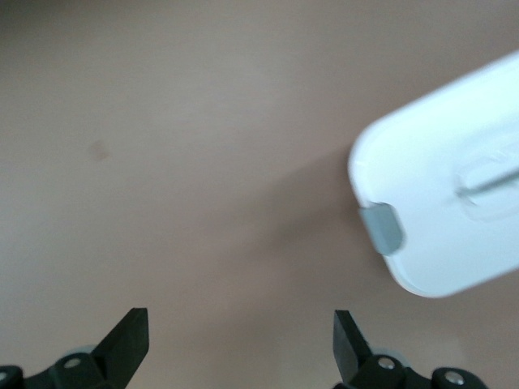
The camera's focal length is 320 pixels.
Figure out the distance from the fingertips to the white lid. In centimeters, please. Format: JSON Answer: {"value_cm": 31.5}
